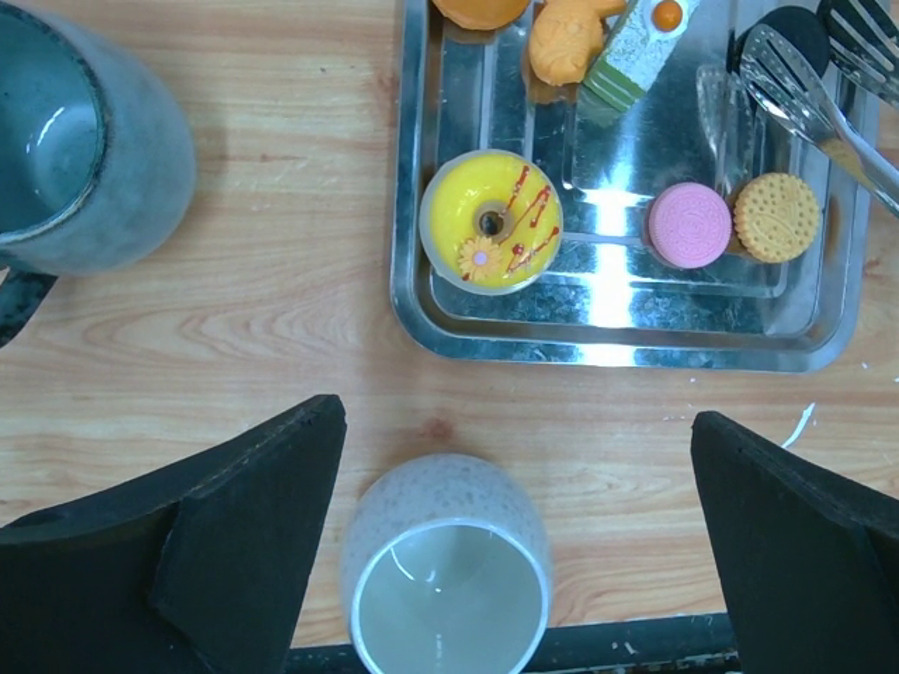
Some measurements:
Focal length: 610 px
Only counting the approach direction, the pink cake is forward of the fingertip plane by 17.9 cm.
In the gripper's forward direction, the gap from the tips to the grey mug @ column 55, row 172 measures 14.9 cm.
To reach the grey mug @ column 55, row 172, the hand has to go left.
The off-white mug @ column 448, row 567 lies roughly 20.0 cm from the fingertips.
The horizontal offset in the image from the tool tip to the biscuit @ column 774, row 202 is 13.5 cm to the right.
The lateral offset of the pink cake from the gripper fingertips is 8.7 cm to the right.
